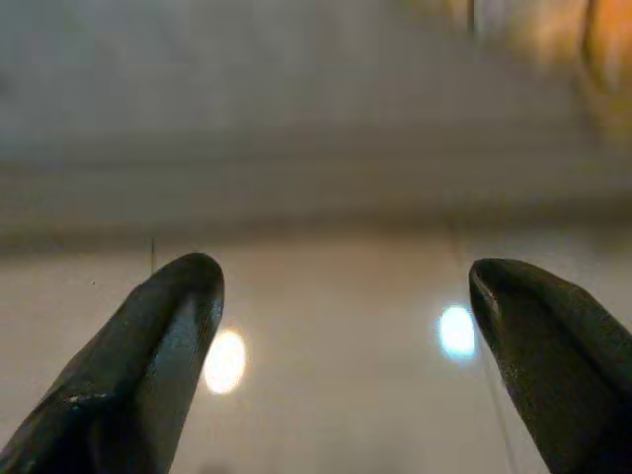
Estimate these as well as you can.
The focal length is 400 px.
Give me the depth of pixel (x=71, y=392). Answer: 57 mm.
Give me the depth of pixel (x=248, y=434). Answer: 598 mm.
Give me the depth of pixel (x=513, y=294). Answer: 82 mm.
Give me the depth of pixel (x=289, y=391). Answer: 633 mm.
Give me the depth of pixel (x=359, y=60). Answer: 366 mm.
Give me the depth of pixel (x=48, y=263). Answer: 735 mm.
